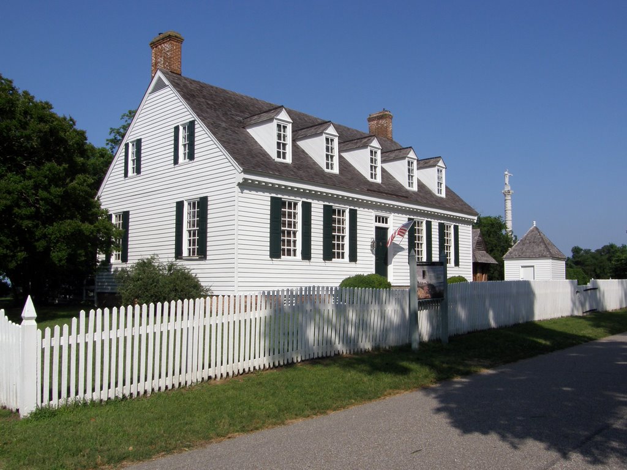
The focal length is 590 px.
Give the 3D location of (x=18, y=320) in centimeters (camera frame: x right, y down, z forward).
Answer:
(-872, 253, 1758)

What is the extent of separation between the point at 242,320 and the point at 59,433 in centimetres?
375

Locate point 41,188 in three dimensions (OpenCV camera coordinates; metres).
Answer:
(-7.67, -1.30, 16.73)

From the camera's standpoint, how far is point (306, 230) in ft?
63.8

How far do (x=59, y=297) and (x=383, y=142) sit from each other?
1639 centimetres

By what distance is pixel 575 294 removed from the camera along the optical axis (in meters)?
22.5

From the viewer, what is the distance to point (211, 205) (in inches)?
722

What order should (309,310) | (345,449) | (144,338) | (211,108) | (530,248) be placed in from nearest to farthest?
(345,449), (144,338), (309,310), (211,108), (530,248)

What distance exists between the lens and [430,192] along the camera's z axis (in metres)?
26.8

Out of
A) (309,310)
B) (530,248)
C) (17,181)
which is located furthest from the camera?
(530,248)

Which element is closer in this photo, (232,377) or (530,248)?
(232,377)

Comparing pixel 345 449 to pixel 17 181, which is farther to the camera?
pixel 17 181

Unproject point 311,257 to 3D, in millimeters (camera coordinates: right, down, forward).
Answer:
(-71, 739, 19641)

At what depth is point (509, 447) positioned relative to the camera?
19.0ft

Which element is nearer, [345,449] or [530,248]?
[345,449]

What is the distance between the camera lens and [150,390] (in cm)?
826

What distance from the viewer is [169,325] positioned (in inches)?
336

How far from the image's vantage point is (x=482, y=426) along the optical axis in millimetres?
6582

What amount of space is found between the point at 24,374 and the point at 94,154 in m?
23.8

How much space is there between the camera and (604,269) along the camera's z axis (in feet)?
217

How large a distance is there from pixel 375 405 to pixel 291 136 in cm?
1343

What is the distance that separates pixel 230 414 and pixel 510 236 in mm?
65684

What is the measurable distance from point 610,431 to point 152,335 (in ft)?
19.0
